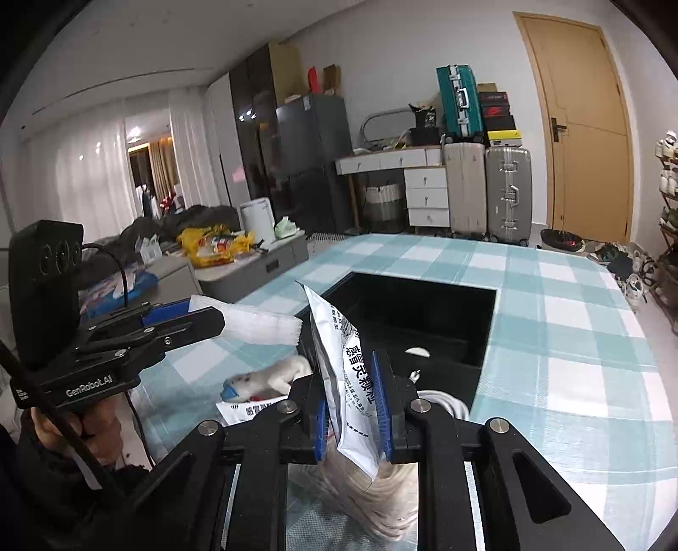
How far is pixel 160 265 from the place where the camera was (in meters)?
0.74

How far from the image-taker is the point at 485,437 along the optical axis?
6.4 cm

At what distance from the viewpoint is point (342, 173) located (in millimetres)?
2158

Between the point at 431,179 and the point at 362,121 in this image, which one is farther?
the point at 362,121

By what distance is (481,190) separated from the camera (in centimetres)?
160.4

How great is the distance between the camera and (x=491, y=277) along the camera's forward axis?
0.41 meters

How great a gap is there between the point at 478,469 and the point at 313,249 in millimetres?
2203

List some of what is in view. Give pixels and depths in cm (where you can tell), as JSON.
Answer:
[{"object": "foam block", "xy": [259, 324], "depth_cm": 17.2}, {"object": "open box", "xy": [424, 313], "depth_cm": 29.0}, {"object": "sachet", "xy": [345, 373]}, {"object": "plush toy", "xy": [271, 377], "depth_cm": 22.1}]

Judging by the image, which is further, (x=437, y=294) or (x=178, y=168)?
(x=178, y=168)

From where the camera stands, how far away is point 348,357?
10.7 cm

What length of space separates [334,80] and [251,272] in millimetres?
2355

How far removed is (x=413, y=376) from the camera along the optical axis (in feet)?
0.58

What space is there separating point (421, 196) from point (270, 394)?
6.505ft

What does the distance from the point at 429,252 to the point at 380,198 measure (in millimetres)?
1648

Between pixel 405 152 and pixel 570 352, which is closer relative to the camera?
pixel 570 352

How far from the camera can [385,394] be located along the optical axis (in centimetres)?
8.7

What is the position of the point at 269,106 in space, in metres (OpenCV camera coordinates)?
(-0.867, -1.988, 2.142)

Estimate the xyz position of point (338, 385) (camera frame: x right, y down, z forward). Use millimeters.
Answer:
(-5, 35, 94)
